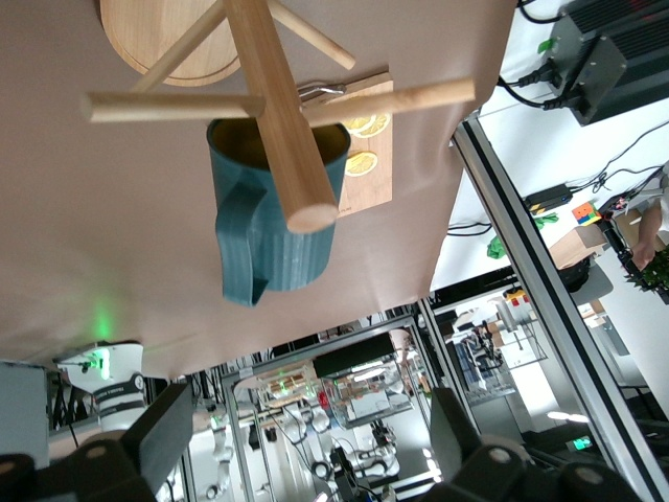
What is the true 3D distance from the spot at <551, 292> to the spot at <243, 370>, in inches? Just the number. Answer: 83.7
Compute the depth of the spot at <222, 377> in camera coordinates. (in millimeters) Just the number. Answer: 2380
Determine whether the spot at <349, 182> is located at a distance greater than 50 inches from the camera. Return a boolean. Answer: False
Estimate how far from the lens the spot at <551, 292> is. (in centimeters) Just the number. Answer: 54.4
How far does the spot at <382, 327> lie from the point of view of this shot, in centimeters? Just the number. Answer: 231.6
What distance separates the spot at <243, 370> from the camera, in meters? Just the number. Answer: 2.388
